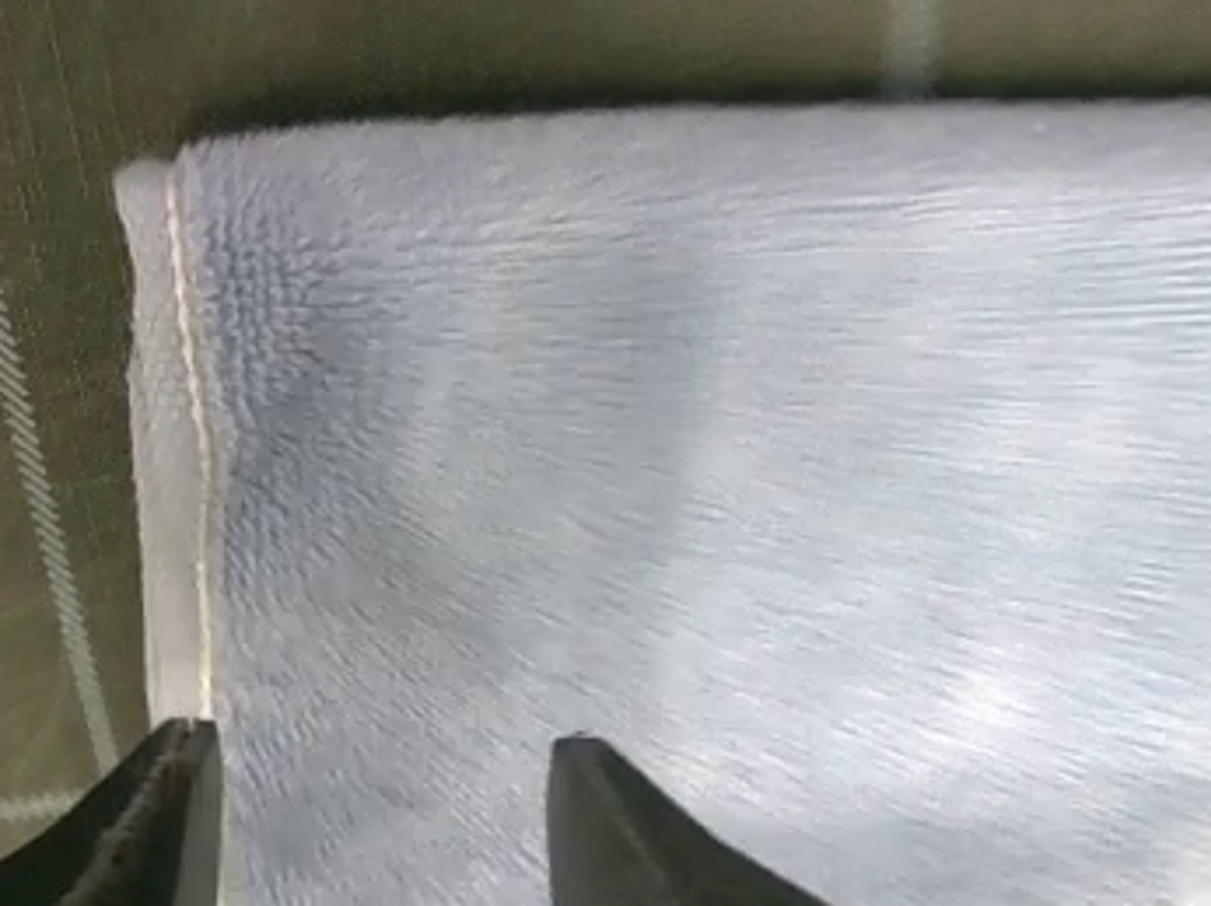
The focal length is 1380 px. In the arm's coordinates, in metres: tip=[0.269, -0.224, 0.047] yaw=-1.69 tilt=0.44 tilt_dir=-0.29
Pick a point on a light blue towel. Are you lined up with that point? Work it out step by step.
Light blue towel: pixel (1013, 498)
Where the gripper would land: (371, 685)
Gap right in the image ≈ 0.074 m
Gap up in the image ≈ 0.024 m
Image right, in the arm's axes = (cos(yaw), sin(yaw)) = (cos(-1.69), sin(-1.69)) = (-0.119, -0.993)
Image up, in the arm's axes = (-sin(yaw), cos(yaw)) = (0.993, -0.119)
Move = gap right × image right + gap up × image up = 0.074 × (-0.119, -0.993) + 0.024 × (0.993, -0.119) = (0.015, -0.076) m
Goal = tip + move = (0.269, -0.224) + (0.015, -0.076) = (0.284, -0.300) m
Distance to move = √(0.015² + (-0.076)²) = 0.077 m
Lined up (within 0.02 m)? 0.077 ≥ 0.02, so no
